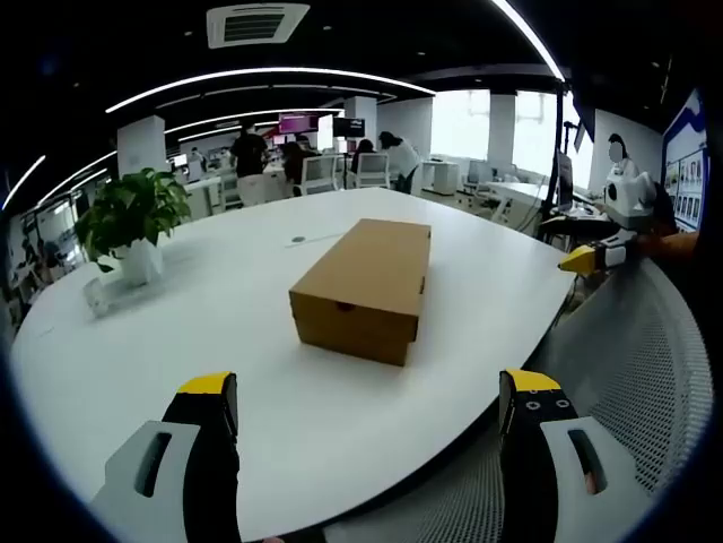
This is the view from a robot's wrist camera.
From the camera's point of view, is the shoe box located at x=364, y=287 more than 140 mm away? Yes.
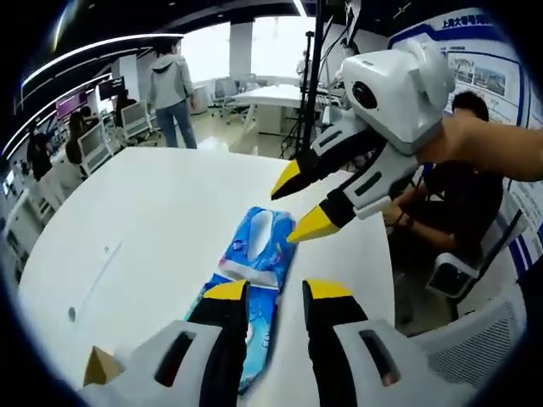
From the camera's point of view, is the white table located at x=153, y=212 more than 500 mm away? No.
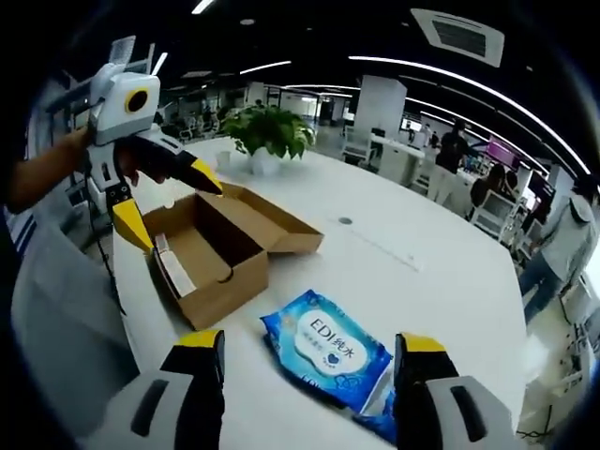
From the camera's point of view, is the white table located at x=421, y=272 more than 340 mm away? Yes.
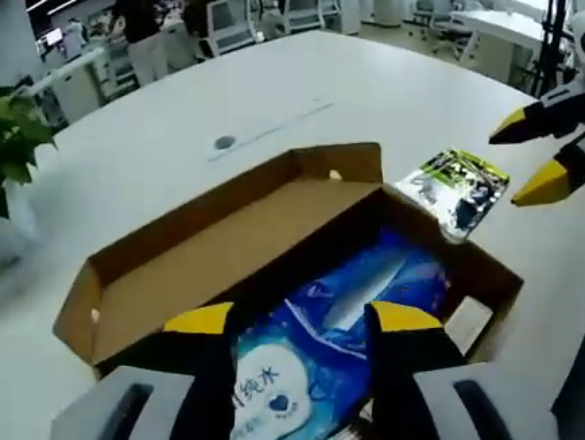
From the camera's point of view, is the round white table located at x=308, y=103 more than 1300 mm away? No.
